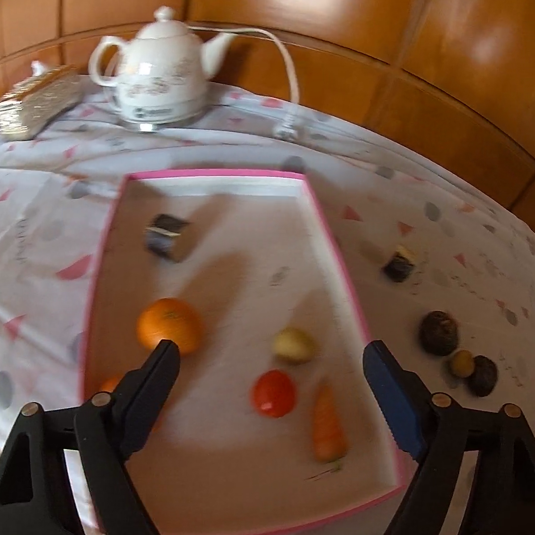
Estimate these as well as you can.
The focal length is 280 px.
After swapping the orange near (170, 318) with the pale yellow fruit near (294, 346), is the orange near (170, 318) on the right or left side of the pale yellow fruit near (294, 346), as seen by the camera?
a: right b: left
a
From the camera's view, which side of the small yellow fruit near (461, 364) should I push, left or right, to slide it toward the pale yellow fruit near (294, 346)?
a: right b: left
a
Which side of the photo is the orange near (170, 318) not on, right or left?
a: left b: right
b
